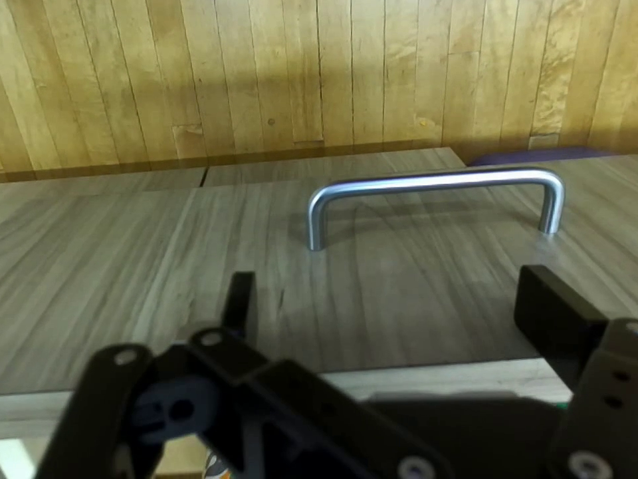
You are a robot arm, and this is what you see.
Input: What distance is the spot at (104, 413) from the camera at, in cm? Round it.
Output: Roughly 9 centimeters from the viewpoint.
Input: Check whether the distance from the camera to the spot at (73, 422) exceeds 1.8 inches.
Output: Yep
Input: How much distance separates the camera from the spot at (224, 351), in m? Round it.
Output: 0.11 meters.
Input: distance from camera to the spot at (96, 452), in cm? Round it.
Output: It's about 8 centimeters away.
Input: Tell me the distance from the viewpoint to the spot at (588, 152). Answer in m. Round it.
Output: Maybe 0.94 meters.
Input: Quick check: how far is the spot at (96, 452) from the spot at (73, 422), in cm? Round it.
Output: I get 1 centimeter.
